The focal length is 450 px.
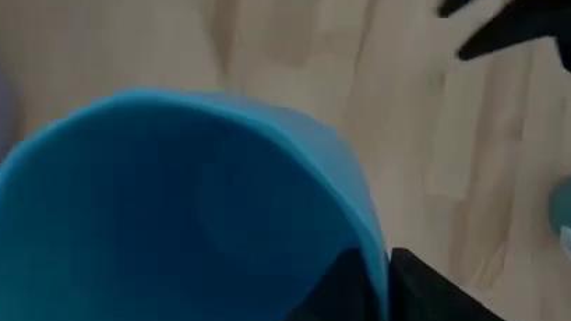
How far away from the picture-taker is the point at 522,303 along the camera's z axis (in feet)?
1.32

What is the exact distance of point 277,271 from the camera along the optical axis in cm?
16.9

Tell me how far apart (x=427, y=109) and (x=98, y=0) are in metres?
0.31

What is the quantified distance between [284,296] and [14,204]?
88 millimetres

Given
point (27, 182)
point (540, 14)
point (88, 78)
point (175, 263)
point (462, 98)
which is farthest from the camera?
point (462, 98)

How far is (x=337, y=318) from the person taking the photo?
0.07m

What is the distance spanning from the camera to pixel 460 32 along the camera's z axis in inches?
17.86

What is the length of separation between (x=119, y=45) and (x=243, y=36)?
105 millimetres

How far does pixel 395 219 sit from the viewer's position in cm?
40.7

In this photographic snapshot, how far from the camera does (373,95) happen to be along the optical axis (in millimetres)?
429

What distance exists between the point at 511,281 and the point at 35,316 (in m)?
0.41

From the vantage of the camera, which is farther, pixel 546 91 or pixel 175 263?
pixel 546 91

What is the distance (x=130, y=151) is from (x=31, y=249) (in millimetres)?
35

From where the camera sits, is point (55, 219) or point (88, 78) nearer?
point (55, 219)

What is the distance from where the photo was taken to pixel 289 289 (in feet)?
0.53

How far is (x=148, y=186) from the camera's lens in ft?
0.49

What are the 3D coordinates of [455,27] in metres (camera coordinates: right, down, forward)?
(0.174, -0.136, 0.455)

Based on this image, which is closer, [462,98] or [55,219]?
[55,219]

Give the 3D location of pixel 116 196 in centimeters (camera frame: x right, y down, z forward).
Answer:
(-5.0, 1.1, 14.1)

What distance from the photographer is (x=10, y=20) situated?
1.324 feet

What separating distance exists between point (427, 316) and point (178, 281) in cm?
10.5

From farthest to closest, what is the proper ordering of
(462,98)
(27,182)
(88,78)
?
(462,98) → (88,78) → (27,182)

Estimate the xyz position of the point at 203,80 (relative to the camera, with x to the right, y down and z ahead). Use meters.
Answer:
(-0.070, -0.069, 0.413)
